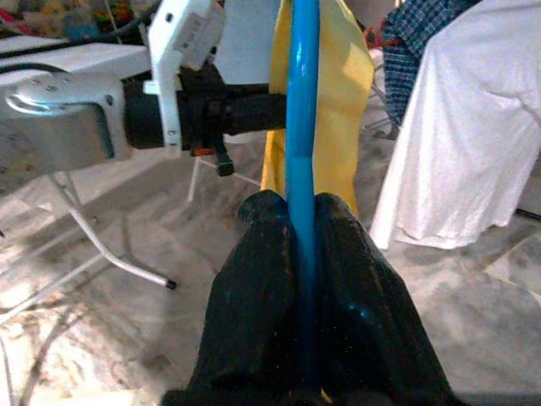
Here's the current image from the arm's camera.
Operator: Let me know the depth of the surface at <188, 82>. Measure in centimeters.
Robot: 21.7 cm
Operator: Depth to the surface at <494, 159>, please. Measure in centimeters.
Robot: 79.1 cm
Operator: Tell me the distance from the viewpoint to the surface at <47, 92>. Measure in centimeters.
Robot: 20.0 cm
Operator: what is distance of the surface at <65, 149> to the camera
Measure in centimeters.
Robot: 21.0 cm
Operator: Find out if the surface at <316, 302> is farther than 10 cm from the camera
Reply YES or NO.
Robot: NO
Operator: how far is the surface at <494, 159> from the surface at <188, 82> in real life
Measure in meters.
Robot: 0.816 m
